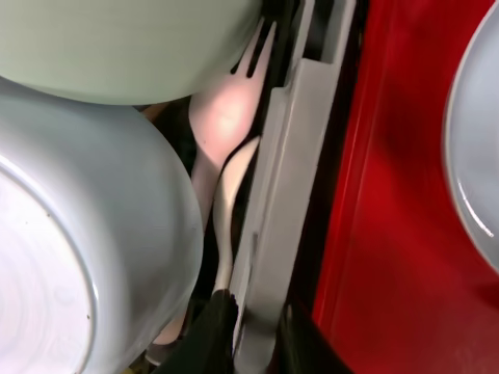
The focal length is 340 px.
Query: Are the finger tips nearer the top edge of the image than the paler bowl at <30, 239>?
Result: No.
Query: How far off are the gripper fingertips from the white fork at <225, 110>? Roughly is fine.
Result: The gap is 3 inches.
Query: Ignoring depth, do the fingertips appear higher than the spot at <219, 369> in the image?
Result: Yes.
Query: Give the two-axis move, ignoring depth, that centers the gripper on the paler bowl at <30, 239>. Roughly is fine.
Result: Approximately 2 inches left and 1 inch up.
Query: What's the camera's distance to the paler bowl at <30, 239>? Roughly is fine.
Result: About 3 inches.
